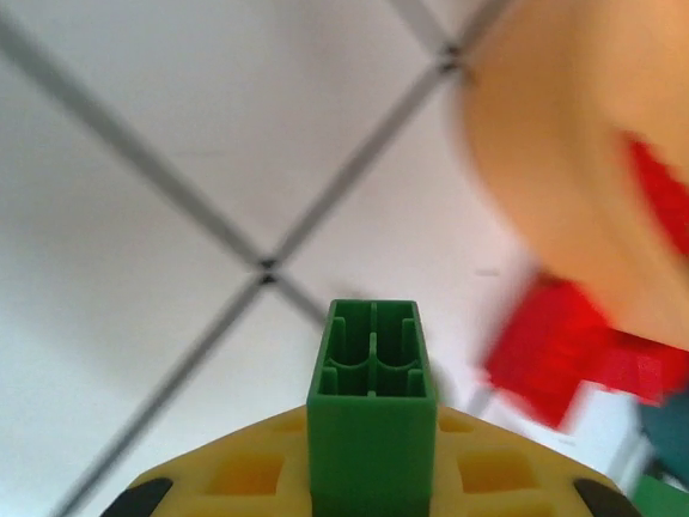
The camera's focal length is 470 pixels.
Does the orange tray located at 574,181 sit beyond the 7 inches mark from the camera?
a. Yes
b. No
b
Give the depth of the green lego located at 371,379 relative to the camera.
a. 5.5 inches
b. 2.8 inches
b
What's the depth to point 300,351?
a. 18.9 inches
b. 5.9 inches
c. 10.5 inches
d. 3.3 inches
b
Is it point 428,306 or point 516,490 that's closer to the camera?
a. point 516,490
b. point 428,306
a
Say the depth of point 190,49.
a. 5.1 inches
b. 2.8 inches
a
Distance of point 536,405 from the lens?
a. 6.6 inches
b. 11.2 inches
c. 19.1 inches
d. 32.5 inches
a
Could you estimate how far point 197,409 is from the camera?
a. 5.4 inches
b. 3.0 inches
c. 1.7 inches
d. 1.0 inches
a
